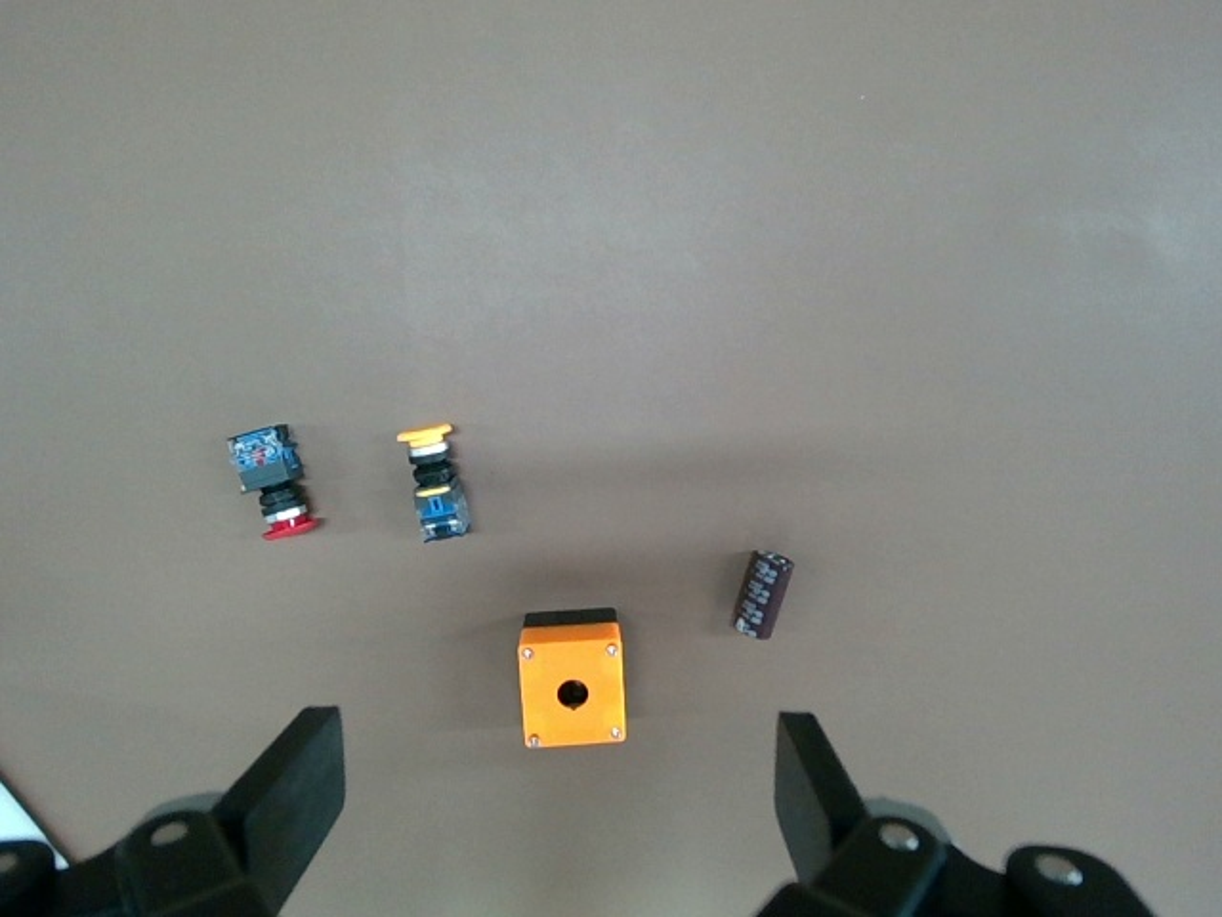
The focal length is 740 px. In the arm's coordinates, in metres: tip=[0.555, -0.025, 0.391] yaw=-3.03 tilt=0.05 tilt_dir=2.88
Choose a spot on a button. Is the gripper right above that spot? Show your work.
Button: pixel (268, 480)
Going straight down, the gripper lands at: (572, 471)
Offset right in the picture ≈ -0.213 m
Offset up in the picture ≈ 0.001 m
Picture right, in the arm's axes = (cos(yaw), sin(yaw)) = (cos(-3.03), sin(-3.03)) = (-0.994, -0.111)
Picture up, in the arm's axes = (-sin(yaw), cos(yaw)) = (0.111, -0.994)
Move = offset right × picture right + offset up × picture up = -0.213 × (-0.994, -0.111) + 0.001 × (0.111, -0.994) = (0.212, 0.023) m
Target = tip + move = (0.555, -0.025) + (0.212, 0.023) = (0.767, -0.002) m
Length of the move = √(0.212² + 0.023²) = 0.213 m
Lined up (within 0.02 m)? 0.213 ≥ 0.02, so no
